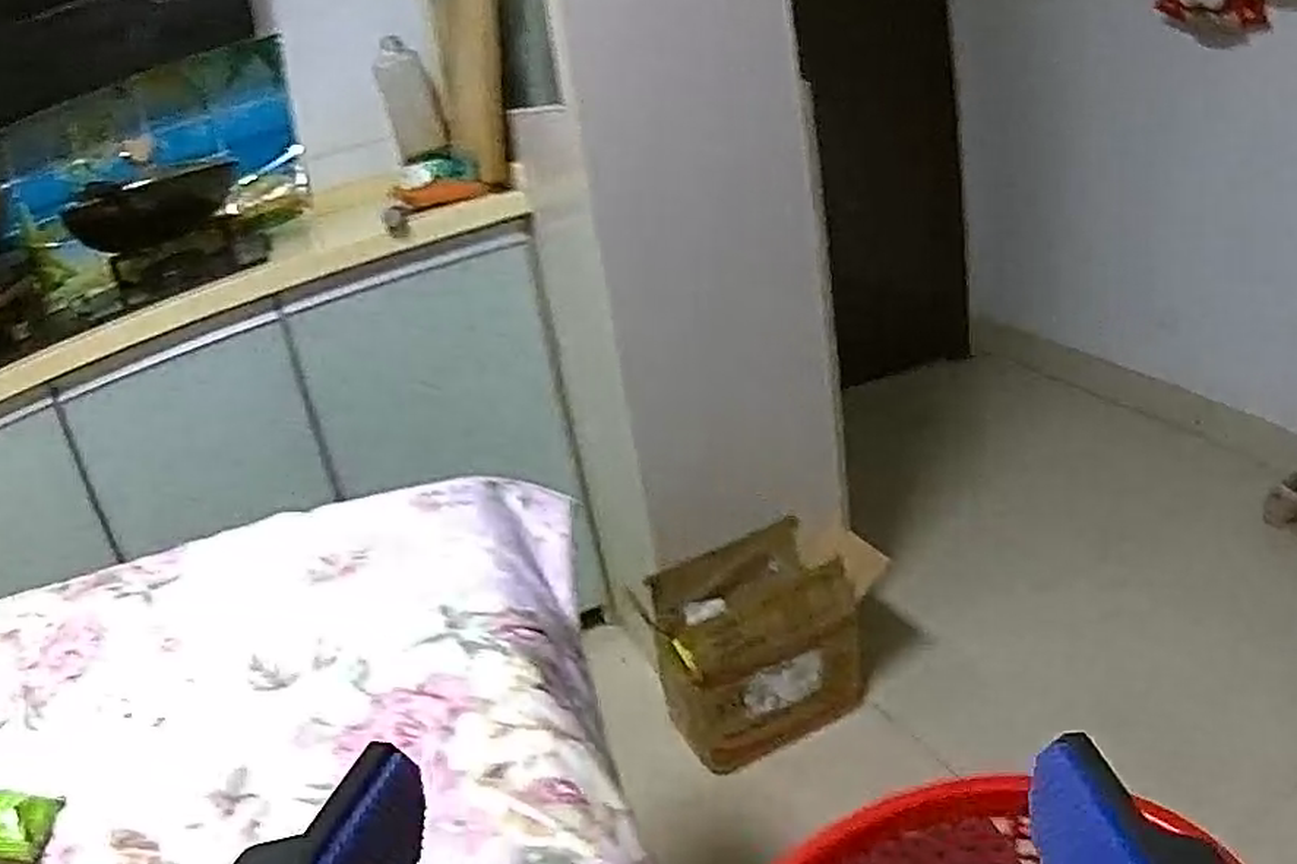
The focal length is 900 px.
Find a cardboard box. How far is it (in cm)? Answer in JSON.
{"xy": [755, 624], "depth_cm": 119.2}
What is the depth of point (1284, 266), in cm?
160.2
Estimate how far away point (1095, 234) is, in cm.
204.3
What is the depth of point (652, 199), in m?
1.055
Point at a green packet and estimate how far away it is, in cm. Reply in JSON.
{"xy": [8, 823], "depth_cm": 31.4}
